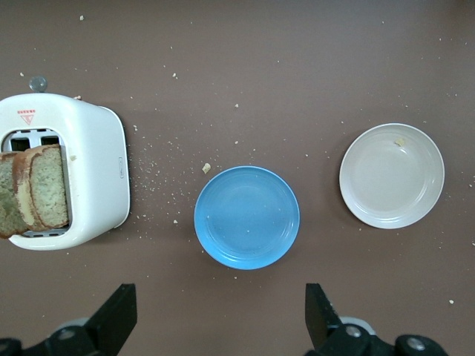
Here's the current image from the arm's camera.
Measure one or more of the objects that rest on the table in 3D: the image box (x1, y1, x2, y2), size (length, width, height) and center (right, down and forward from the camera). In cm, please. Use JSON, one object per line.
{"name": "white plate", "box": [339, 123, 445, 229], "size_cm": [19.3, 18.8, 2.1], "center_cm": [29.0, -0.3, 54.1]}
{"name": "blue plate", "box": [194, 166, 300, 270], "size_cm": [19.3, 19.1, 1.8], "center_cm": [1.8, 7.6, 55.1]}

